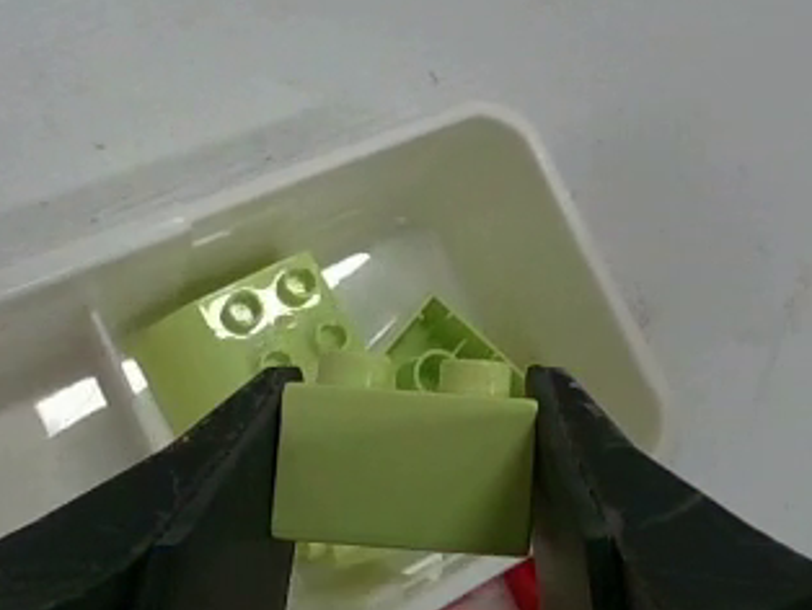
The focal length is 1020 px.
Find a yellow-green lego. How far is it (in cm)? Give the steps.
Location: (275, 316)
Edges: (150, 388), (335, 300)
Size in pixels = sqrt((335 - 150)^2 + (388 - 300)^2) = 205 px
True size ≈ 5.0 cm
Depth = focal length * true size / size in pixels = 1020 * 5.0 / 205 = 24.9 cm
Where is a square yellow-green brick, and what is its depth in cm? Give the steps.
Location: (386, 469)
Edges: (399, 545), (409, 393)
Size in pixels = sqrt((409 - 399)^2 + (545 - 393)^2) = 152 px
True size ≈ 1.9 cm
Depth = focal length * true size / size in pixels = 1020 * 1.9 / 152 = 12.8 cm
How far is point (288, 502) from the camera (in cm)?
12.4
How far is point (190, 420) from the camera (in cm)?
24.4
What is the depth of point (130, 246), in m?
0.203
